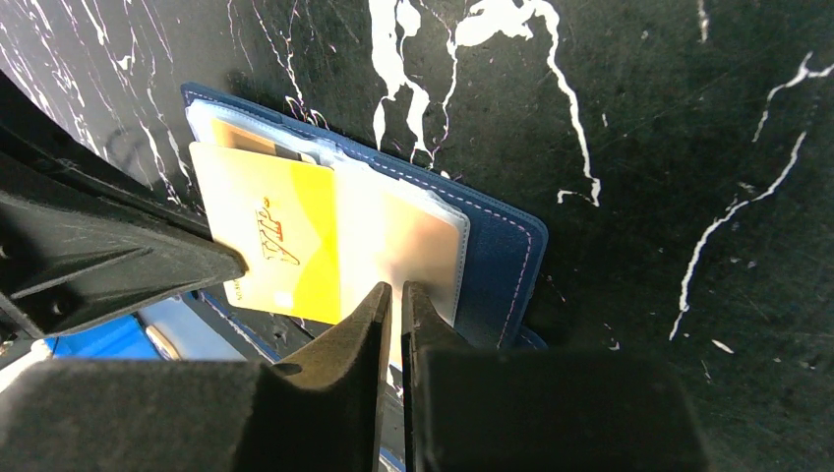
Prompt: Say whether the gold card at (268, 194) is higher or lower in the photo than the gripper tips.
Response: Higher.

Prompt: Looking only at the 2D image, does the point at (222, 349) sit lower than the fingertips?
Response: Yes.

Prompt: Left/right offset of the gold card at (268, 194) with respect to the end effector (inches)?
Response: 2 inches to the left.

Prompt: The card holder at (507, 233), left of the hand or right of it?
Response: Right.

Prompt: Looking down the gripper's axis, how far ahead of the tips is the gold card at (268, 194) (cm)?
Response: About 3 centimetres.

